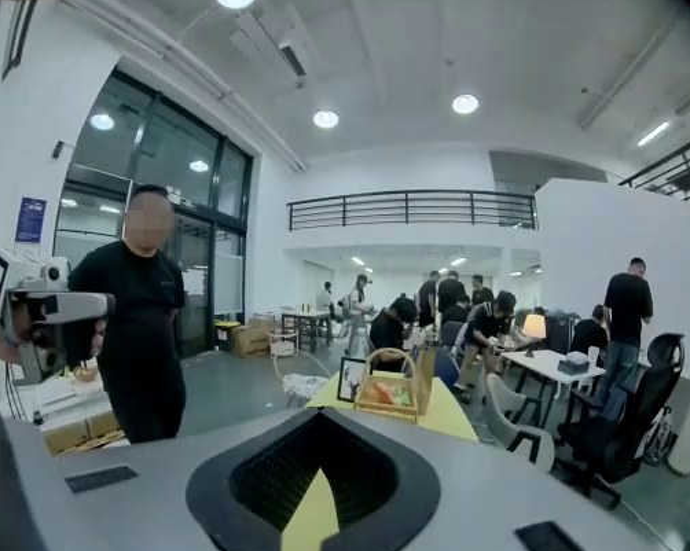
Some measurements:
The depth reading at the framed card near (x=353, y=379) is 2.8 ft.
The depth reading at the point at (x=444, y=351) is 5.0 ft.
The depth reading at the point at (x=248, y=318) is 14.1 ft.
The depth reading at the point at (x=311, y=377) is 5.3 ft.
